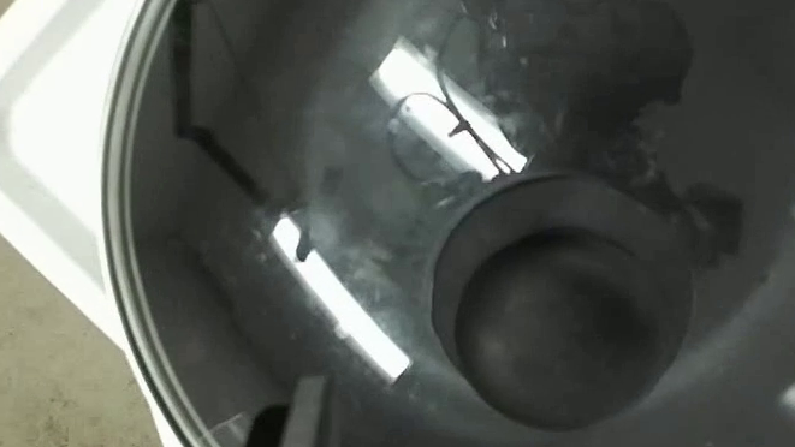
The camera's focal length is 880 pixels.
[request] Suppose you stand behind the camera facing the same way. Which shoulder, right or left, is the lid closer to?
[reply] right
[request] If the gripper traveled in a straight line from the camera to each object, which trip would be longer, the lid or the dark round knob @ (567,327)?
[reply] the lid
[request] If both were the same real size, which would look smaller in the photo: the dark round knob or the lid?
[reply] the lid
